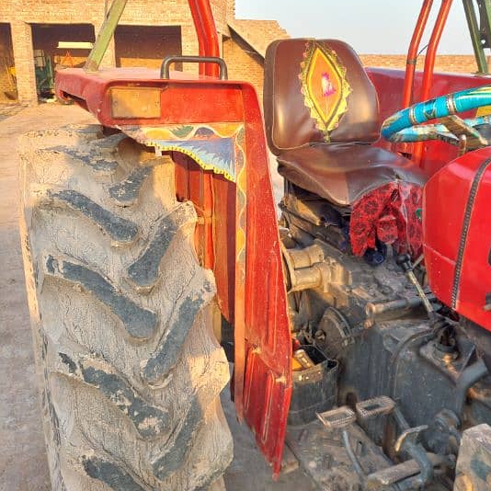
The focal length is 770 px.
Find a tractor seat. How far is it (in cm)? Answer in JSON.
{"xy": [326, 121], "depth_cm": 268.9}
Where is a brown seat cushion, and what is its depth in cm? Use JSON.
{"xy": [346, 169], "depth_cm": 234.8}
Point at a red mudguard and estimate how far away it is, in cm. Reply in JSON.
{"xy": [222, 223], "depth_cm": 211.1}
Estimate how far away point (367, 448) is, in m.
2.023
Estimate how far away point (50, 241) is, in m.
1.766
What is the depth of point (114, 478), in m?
1.651
